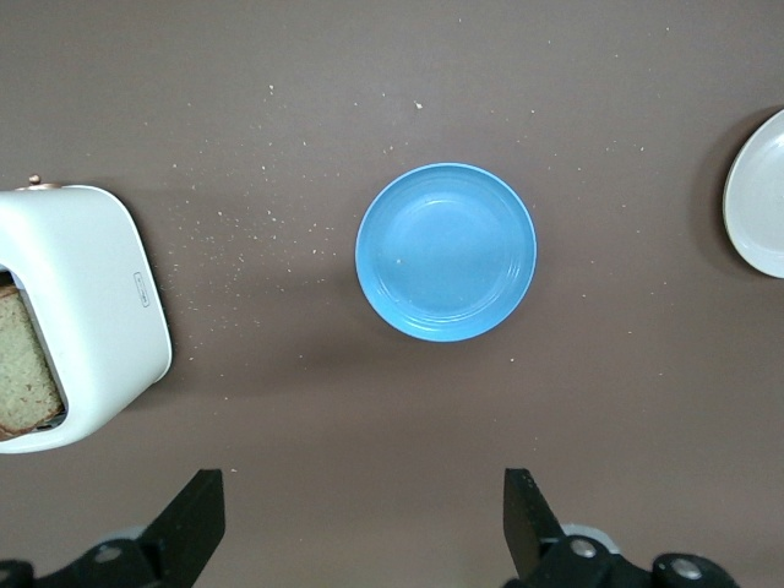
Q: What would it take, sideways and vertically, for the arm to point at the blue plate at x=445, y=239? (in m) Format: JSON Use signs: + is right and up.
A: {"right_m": 0.064, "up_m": 0.096}
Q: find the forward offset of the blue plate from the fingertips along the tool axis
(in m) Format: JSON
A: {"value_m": 0.378}
